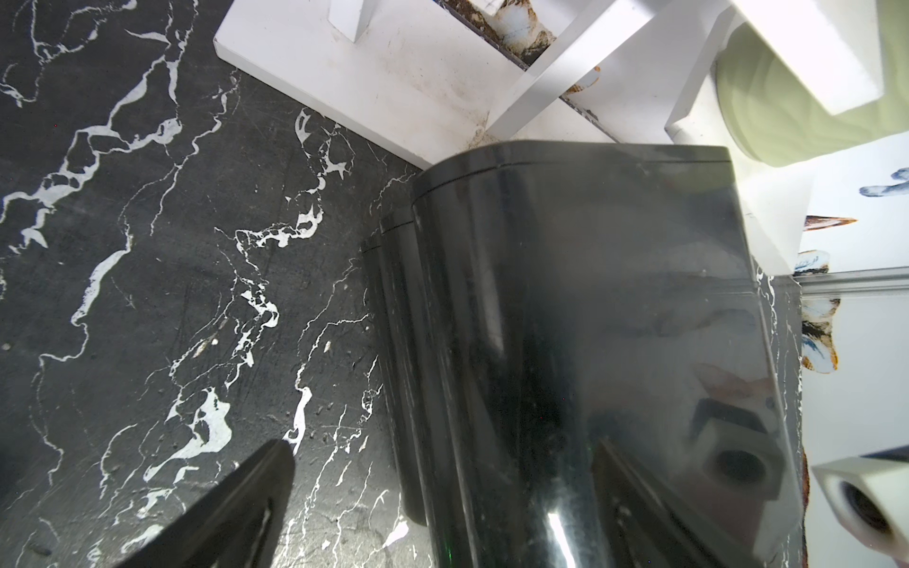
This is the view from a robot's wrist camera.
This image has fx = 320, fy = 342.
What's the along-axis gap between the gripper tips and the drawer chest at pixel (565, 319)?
3.1 centimetres along the approach axis.
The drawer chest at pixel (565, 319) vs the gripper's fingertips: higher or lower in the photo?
The drawer chest at pixel (565, 319) is higher in the photo.
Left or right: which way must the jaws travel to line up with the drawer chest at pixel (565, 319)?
Easy: right.
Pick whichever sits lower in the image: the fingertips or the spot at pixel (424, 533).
The spot at pixel (424, 533) is lower in the image.
